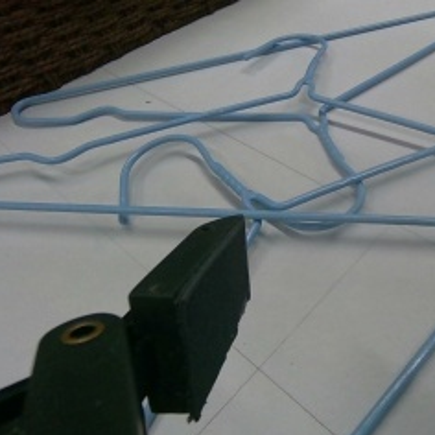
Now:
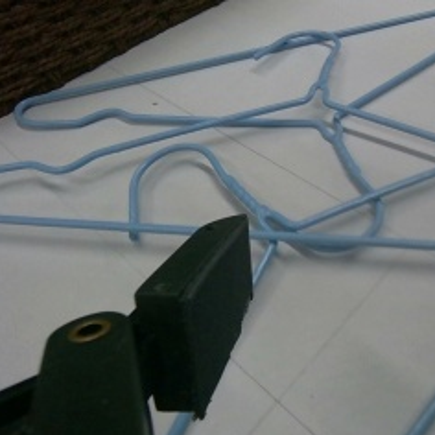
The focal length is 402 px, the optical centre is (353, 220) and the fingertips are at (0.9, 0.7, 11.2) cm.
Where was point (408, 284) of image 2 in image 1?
[388, 258]
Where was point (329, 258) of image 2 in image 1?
[311, 237]
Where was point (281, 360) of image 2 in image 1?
[262, 330]
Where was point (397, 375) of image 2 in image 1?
[375, 342]
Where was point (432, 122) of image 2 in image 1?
[413, 113]
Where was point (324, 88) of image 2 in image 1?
[310, 83]
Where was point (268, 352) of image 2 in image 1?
[250, 324]
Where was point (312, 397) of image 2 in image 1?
[292, 364]
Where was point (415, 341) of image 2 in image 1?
[394, 311]
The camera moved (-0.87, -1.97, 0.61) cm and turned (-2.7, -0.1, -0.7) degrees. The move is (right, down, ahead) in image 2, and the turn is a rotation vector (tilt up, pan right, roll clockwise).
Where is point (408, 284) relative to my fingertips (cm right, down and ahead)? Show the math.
Match in image 1: (388, 258)
Lens distortion: small
Corrected for the turn = (388, 258) rotated by (2.7, 0.1, 0.7) degrees = (388, 239)
Shift in y = 239 - 284 = -45 px
Pixels from centre = 239 - 220 = 19 px
Depth = (focal length * move down - pixels from centre * move ahead) / shift = (402 * (-1.97) - 19 * 0.61) / (-45) = (-791.94 - 11.59) / (-45) = -803.53 / (-45) = 17.9 cm
Right of the camera = (x - centre x) * depth / focal length = (408 - 353) * 17.9 / 402 = 2.4 cm
Down from the camera = (y - centre y) * depth / focal length = (284 - 220) * 17.9 / 402 = 2.8 cm
From the fingertips = (right, down, depth) - fingertips = (2.4, 2.8, 17.9) - (0.9, 0.7, 11.2) = (1.5, 2.1, 6.7) cm
Between the fingers? no
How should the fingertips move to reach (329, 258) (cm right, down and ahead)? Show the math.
Match in image 1: (311, 237)
Lens distortion: small
Corrected for the turn = (311, 237) rotated by (2.7, 0.1, 0.7) degrees = (312, 218)
Shift in y = 218 - 258 = -40 px
Pixels from centre = 218 - 220 = -2 px
Depth = (focal length * move down - pixels from centre * move ahead) / shift = (402 * (-1.97) - (-2) * 0.61) / (-40) = (-791.94 - (-1.22)) / (-40) = -790.72 / (-40) = 19.8 cm
Right of the camera = (x - centre x) * depth / focal length = (329 - 353) * 19.8 / 402 = -1.2 cm
Down from the camera = (y - centre y) * depth / focal length = (258 - 220) * 19.8 / 402 = 1.9 cm
From the fingertips = (right, down, depth) - fingertips = (-1.2, 1.9, 19.8) - (0.9, 0.7, 11.2) = (-2.1, 1.2, 8.6) cm
Between the fingers? no
